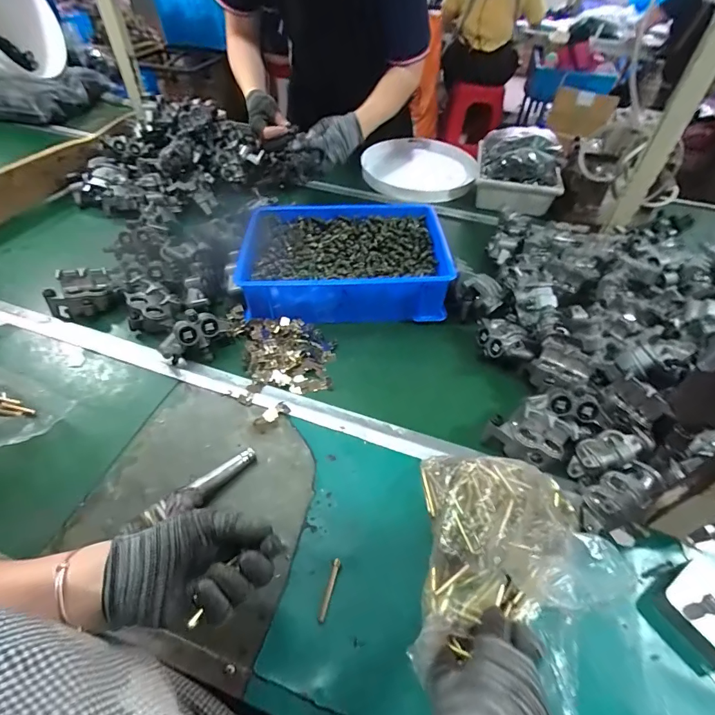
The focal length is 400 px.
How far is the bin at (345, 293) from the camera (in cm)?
74.5
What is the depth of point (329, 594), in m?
0.412
